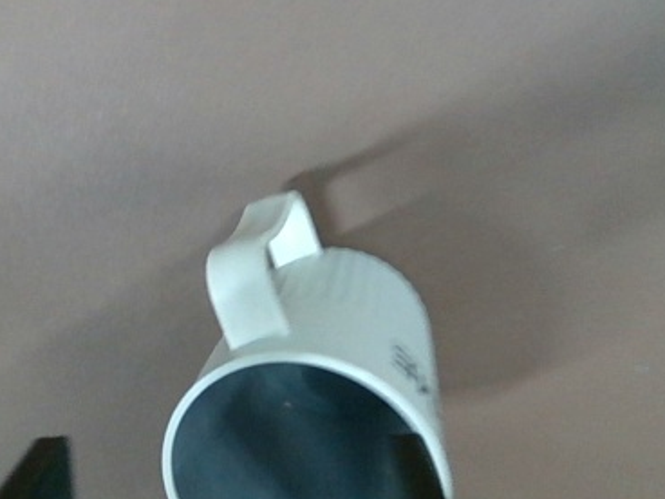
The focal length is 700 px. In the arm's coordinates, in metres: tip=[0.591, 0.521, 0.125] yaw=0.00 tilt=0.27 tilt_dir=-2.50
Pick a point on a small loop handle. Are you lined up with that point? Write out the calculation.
Small loop handle: pixel (257, 264)
Going straight down, the gripper lands at: (318, 258)
Offset right in the picture ≈ -0.004 m
Offset up in the picture ≈ 0.031 m
Picture right, in the arm's axes = (cos(yaw), sin(yaw)) = (cos(0.00), sin(0.00)) = (1.000, 0.000)
Picture up, in the arm's axes = (-sin(yaw), cos(yaw)) = (0.000, 1.000)
Move = offset right * picture right + offset up * picture up = -0.004 * (1.000, 0.000) + 0.031 * (0.000, 1.000) = (-0.004, 0.031) m
Target = tip + move = (0.591, 0.521) + (-0.004, 0.031) = (0.587, 0.552) m
Distance to move = sqrt((-0.004)^2 + 0.031^2) = 0.031 m
Lined up (within 0.02 m)? 0.031 >= 0.02, so no
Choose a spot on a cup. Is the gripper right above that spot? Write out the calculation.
Cup: pixel (311, 445)
Going straight down, the gripper lands at: (318, 258)
Offset right in the picture ≈ 0.007 m
Offset up in the picture ≈ -0.050 m
Picture right, in the arm's axes = (cos(yaw), sin(yaw)) = (cos(0.00), sin(0.00)) = (1.000, 0.000)
Picture up, in the arm's axes = (-sin(yaw), cos(yaw)) = (0.000, 1.000)
Move = offset right * picture right + offset up * picture up = 0.007 * (1.000, 0.000) + (-0.050) * (0.000, 1.000) = (0.007, -0.050) m
Target = tip + move = (0.591, 0.521) + (0.007, -0.050) = (0.598, 0.471) m
Distance to move = sqrt(0.007^2 + (-0.050)^2) = 0.050 m
Lined up (within 0.02 m)? 0.050 >= 0.02, so no
